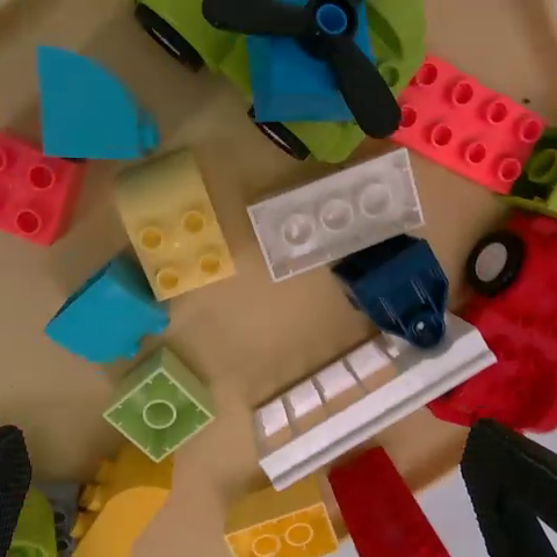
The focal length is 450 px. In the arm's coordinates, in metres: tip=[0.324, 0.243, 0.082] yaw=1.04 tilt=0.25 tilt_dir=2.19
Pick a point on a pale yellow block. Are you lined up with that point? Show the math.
Pale yellow block: pixel (174, 221)
Spot straight below the gripper: (221, 306)
Offset right in the picture ≈ -0.018 m
Offset up in the picture ≈ 0.039 m
Picture right, in the arm's axes = (cos(yaw), sin(yaw)) = (cos(1.04), sin(1.04)) = (0.506, 0.862)
Picture up, in the arm's axes = (-sin(yaw), cos(yaw)) = (-0.862, 0.506)
Move = offset right × picture right + offset up × picture up = -0.018 × (0.506, 0.862) + 0.039 × (-0.862, 0.506) = (-0.043, 0.004) m
Target = tip + move = (0.324, 0.243) + (-0.043, 0.004) = (0.281, 0.247) m
Distance to move = √((-0.043)² + 0.004²) = 0.043 m
Lined up (within 0.02 m)? 0.043 ≥ 0.02, so no
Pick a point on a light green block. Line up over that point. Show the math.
Light green block: pixel (160, 405)
Spot straight below the gripper: (221, 306)
Offset right in the picture ≈ -0.027 m
Offset up in the picture ≈ -0.038 m
Picture right, in the arm's axes = (cos(yaw), sin(yaw)) = (cos(1.04), sin(1.04)) = (0.506, 0.862)
Picture up, in the arm's axes = (-sin(yaw), cos(yaw)) = (-0.862, 0.506)
Move = offset right × picture right + offset up × picture up = -0.027 × (0.506, 0.862) + (-0.038) × (-0.862, 0.506) = (0.019, -0.043) m
Target = tip + move = (0.324, 0.243) + (0.019, -0.043) = (0.343, 0.200) m
Distance to move = √(0.019² + (-0.043)²) = 0.047 m
Lined up before moving (within 0.02 m)? 0.047 ≥ 0.02, so no
